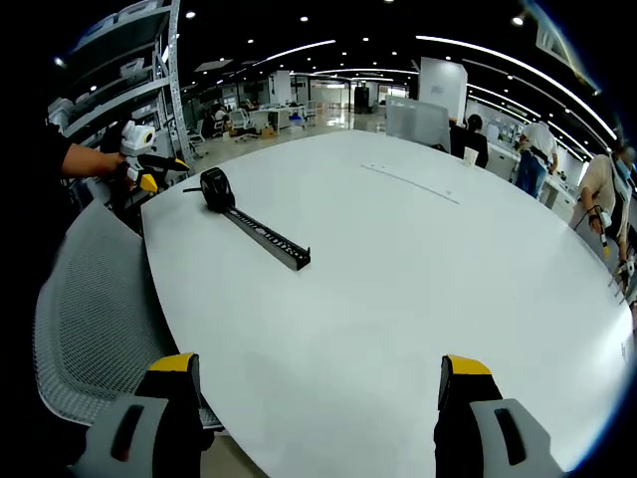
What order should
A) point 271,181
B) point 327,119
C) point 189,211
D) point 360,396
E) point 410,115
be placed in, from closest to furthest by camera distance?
point 360,396 → point 189,211 → point 271,181 → point 410,115 → point 327,119

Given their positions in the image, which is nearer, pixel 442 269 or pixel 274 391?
pixel 274 391

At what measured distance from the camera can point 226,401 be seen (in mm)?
145

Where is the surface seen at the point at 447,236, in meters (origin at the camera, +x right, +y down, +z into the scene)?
(0.209, -0.028, 0.306)

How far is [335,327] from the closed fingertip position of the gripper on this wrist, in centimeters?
8.5

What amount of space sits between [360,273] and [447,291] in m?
0.117

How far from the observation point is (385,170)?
19.55 inches

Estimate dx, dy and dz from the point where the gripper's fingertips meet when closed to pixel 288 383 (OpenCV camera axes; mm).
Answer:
(-35, 57, 39)

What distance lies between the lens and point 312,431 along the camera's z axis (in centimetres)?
13.1

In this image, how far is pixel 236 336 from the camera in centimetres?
19.9

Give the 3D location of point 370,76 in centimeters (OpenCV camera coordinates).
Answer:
(141.5, -513.3, 436.6)

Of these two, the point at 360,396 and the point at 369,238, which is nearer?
the point at 360,396

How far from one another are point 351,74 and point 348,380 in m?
7.016

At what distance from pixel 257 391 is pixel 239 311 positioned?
3.77 inches

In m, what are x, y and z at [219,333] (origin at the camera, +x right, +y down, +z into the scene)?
(-0.112, 0.087, 0.200)

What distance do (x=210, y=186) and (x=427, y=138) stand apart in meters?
1.227

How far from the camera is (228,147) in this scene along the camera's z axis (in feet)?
11.066

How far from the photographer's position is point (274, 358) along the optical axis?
7.17 inches

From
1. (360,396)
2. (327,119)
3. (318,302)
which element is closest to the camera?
(360,396)

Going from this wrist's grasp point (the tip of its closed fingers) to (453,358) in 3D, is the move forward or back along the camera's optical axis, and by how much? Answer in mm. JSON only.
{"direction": "back", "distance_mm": 39}

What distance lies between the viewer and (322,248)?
292 millimetres

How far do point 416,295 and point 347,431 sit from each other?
170 millimetres

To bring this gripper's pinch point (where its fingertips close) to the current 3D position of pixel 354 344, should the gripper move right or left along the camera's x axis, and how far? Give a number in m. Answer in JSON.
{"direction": "right", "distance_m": 0.029}

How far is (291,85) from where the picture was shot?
15.548 feet

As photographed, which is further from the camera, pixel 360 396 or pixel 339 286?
pixel 339 286

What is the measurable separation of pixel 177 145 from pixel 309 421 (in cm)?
142.2

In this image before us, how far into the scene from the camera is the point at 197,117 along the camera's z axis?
13.752 feet
